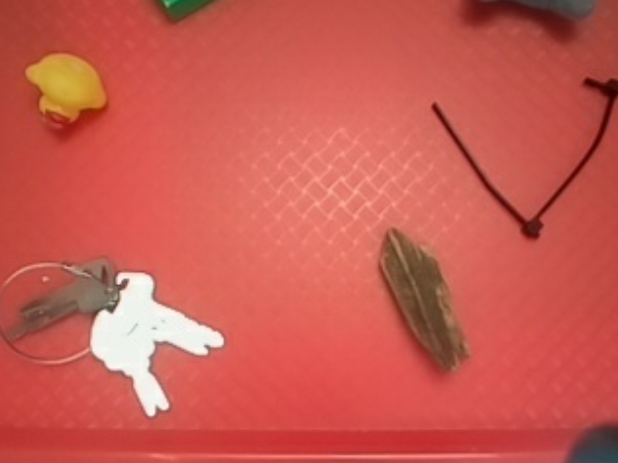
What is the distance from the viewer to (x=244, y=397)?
28.0 cm

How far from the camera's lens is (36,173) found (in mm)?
301

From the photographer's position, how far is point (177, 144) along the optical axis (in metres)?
0.303

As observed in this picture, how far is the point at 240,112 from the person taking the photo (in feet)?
1.000

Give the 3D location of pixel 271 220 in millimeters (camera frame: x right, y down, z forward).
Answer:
(-17, -5, 295)

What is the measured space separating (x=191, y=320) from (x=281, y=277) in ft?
0.145

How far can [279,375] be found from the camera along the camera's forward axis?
0.282 m

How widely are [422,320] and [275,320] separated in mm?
65

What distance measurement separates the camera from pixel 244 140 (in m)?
0.302

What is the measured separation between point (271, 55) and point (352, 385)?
0.512 ft

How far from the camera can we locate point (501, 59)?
0.307 meters

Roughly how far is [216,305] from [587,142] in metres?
0.186

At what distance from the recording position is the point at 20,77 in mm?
310

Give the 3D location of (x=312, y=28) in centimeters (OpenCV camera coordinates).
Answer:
(0.2, -9.5, 31.1)

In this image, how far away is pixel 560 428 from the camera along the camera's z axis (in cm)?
27.5

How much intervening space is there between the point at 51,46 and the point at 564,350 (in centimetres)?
27.6

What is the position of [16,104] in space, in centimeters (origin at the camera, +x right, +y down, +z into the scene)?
(-13.7, -6.0, 30.8)

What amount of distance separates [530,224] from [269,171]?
0.120 m
